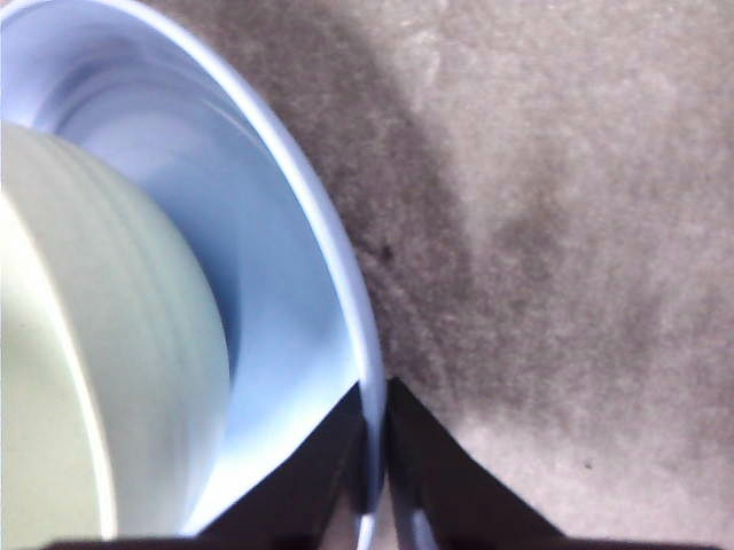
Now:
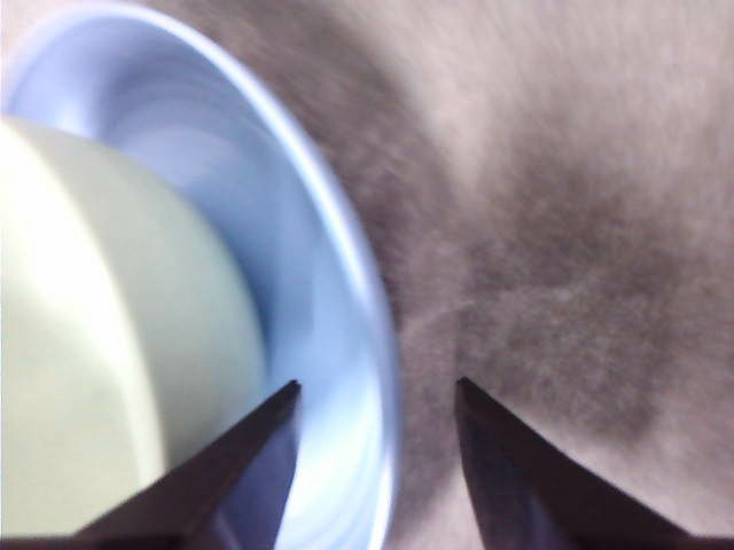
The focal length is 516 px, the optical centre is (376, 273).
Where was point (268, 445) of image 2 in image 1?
on the gripper
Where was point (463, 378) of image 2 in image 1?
on the gripper
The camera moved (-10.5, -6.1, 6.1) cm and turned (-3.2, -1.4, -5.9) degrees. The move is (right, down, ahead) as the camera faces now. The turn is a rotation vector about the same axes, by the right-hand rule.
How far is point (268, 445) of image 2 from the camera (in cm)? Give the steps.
In image 1: it moves with the camera, so can't triangulate
Estimated depth: about 9.5 cm
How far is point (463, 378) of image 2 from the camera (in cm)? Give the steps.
In image 1: it moves with the camera, so can't triangulate
Estimated depth: about 11.9 cm
